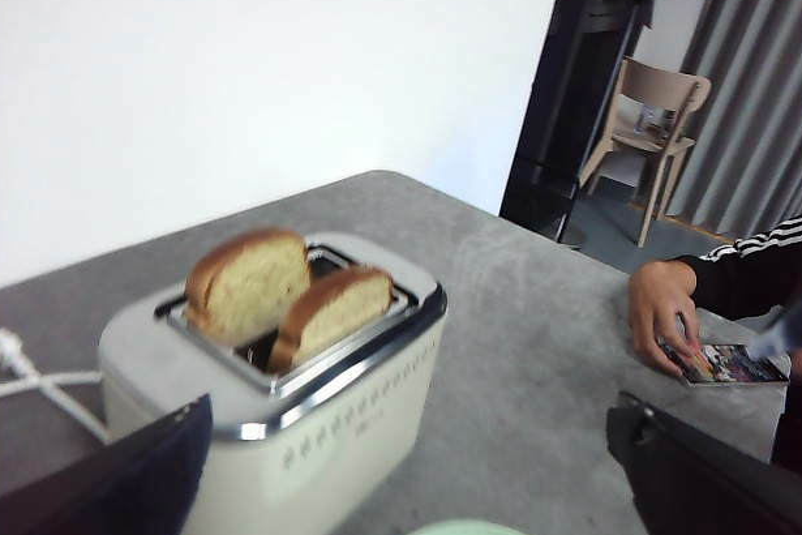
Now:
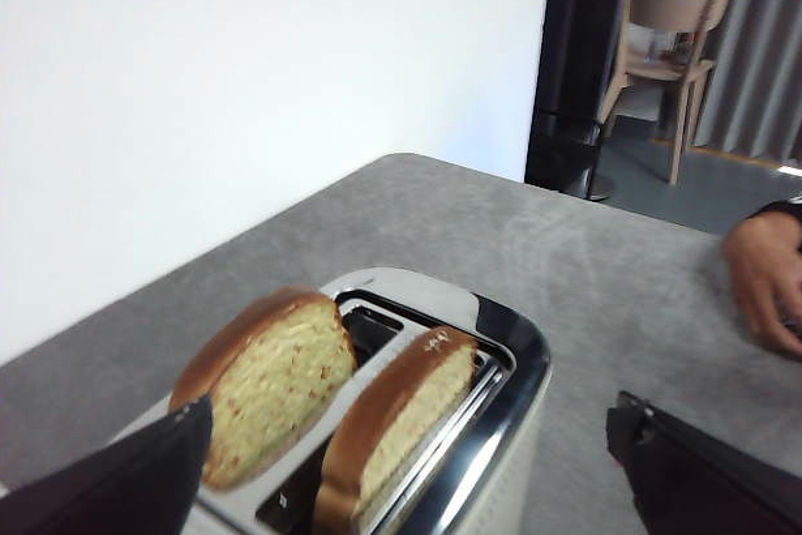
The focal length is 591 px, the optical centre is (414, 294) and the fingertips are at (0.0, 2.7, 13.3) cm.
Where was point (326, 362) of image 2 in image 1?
[292, 281]
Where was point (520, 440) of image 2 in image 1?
[415, 354]
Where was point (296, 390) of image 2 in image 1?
[268, 295]
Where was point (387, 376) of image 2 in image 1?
[328, 282]
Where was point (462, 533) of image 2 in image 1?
[360, 390]
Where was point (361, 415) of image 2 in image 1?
[307, 298]
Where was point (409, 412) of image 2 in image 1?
[339, 305]
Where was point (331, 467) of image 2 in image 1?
[283, 329]
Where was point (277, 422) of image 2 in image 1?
[252, 313]
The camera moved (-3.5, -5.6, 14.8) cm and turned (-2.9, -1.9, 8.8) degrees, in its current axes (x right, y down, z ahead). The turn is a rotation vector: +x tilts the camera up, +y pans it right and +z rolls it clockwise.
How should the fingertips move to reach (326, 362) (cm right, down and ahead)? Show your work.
Same point in image 1: (292, 281)
Lens distortion: small
Without the rotation = (292, 281) rotated by (2.9, 1.9, -8.8) degrees = (309, 269)
Parallax in y = 269 − 362 = -93 px
Pixels from centre = 269 − 294 = -25 px
Depth = (focal length × move down − pixels from centre × move ahead) / parallax = (591 × (-5.6) − (-25) × 14.8) / (-93) = (-3309.6 − (-370)) / (-93) = -2939.6 / (-93) = 31.6 cm
Right of the camera = (x − centre x) × depth / focal length = (326 − 414) × 31.6 / 591 = -4.7 cm
Down from the camera = (y − centre y) × depth / focal length = (362 − 294) × 31.6 / 591 = 3.6 cm
Offset = (right, down, depth) − fingertips = (-4.7, 3.6, 31.6) − (0.0, 2.7, 13.3) = (-4.7, 0.9, 18.3) cm
Between the fingers? no
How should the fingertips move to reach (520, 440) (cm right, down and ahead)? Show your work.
Same point in image 1: (415, 354)
Lens distortion: small
Without the rotation = (415, 354) rotated by (2.9, 1.9, -8.8) degrees = (441, 322)
Parallax in y = 322 − 440 = -118 px
Pixels from centre = 322 − 294 = 28 px
Depth = (focal length × move down − pixels from centre × move ahead) / parallax = (591 × (-5.6) − 28 × 14.8) / (-118) = (-3309.6 − 414.4) / (-118) = -3724 / (-118) = 31.6 cm
Right of the camera = (x − centre x) × depth / focal length = (520 − 414) × 31.6 / 591 = 5.7 cm
Down from the camera = (y − centre y) × depth / focal length = (440 − 294) × 31.6 / 591 = 7.8 cm
Offset = (right, down, depth) − fingertips = (5.7, 7.8, 31.6) − (0.0, 2.7, 13.3) = (5.7, 5.1, 18.3) cm
Between the fingers? no
